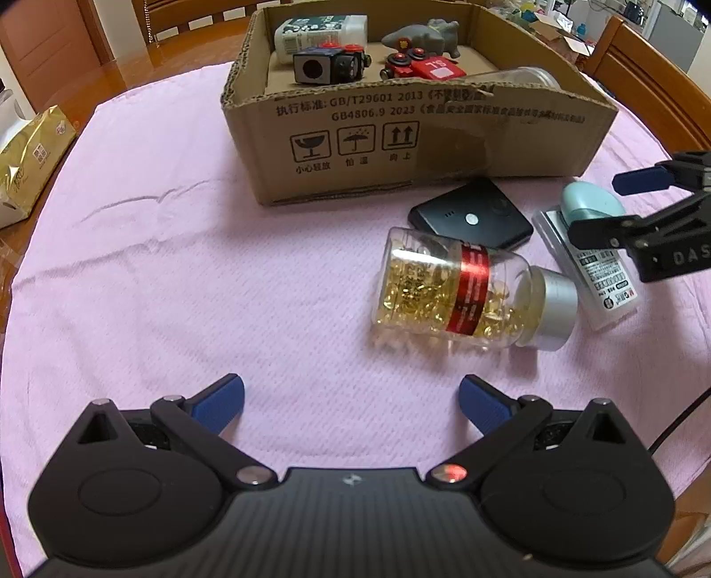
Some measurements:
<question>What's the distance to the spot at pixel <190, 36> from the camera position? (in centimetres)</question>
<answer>Approximately 37.1 centimetres</answer>
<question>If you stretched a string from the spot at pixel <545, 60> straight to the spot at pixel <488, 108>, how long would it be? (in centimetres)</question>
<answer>Approximately 14.8 centimetres</answer>
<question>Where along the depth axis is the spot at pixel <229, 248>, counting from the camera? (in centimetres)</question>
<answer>Approximately 18.0 centimetres</answer>
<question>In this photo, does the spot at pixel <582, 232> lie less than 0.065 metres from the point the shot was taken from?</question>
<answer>No</answer>
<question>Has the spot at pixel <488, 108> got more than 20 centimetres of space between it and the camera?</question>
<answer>No</answer>
